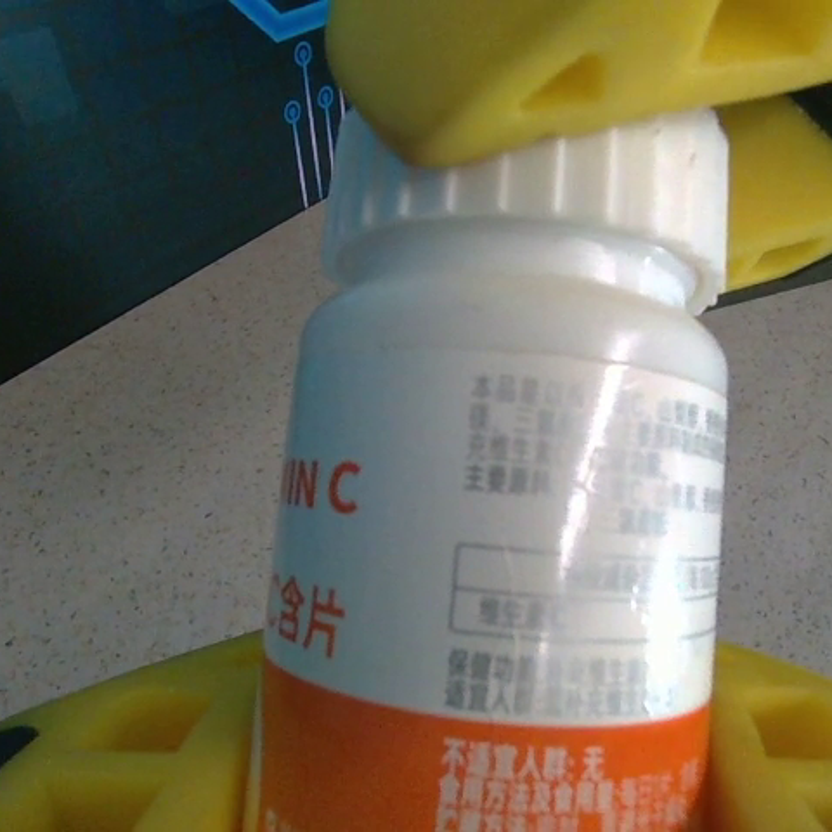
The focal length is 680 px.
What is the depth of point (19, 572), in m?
0.355
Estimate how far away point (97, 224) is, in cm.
44.4
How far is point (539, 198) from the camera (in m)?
0.054
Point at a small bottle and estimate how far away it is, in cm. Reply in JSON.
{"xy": [491, 616], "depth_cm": 5.1}
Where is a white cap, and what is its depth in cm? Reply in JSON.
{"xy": [638, 189], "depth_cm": 5.5}
